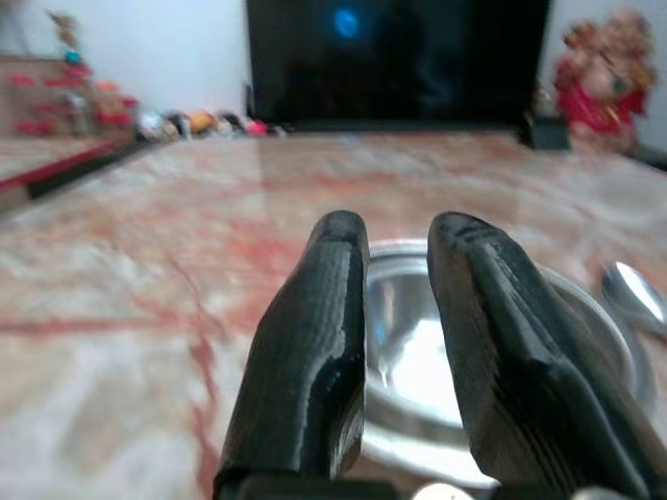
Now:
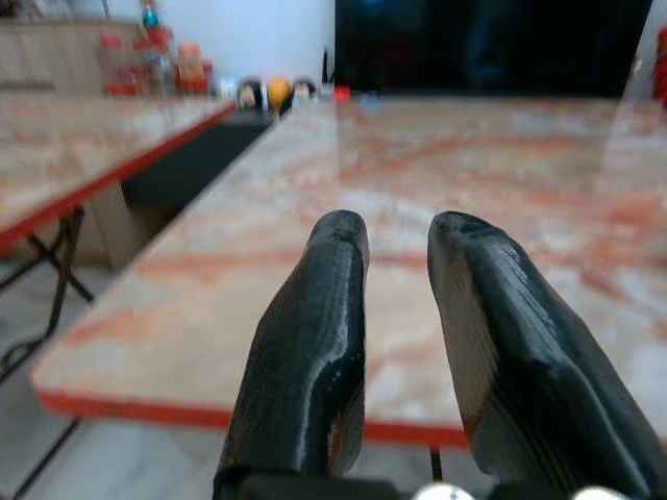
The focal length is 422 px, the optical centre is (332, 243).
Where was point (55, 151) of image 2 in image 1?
out of view
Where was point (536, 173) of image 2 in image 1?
[302, 214]
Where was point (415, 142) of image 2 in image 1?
[227, 182]
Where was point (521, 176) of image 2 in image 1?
[282, 219]
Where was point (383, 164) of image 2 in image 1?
[159, 208]
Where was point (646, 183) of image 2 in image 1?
[399, 224]
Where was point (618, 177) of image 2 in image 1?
[379, 217]
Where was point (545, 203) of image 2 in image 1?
[265, 249]
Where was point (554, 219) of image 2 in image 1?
[252, 267]
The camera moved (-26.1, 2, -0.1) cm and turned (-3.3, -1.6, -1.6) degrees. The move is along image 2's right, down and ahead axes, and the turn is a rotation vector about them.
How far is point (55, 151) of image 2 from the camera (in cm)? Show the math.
In image 1: out of view, so can't triangulate
Depth by eye: about 57.3 cm
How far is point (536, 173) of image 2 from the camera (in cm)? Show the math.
In image 1: (302, 214)
Lens distortion: small
Without the rotation = (302, 214) rotated by (3.3, 1.6, 1.6) degrees = (315, 189)
Disparity in x = 315 - 536 = -221 px
Pixels from centre = 315 - 332 = -17 px
Depth = (focal length * move right - pixels from centre * move ahead) / disparity = (422 * (-26.1) - (-17) * (-0.1)) / (-221) = (-11014.2 - 1.7) / (-221) = -11015.9 / (-221) = 49.8 cm
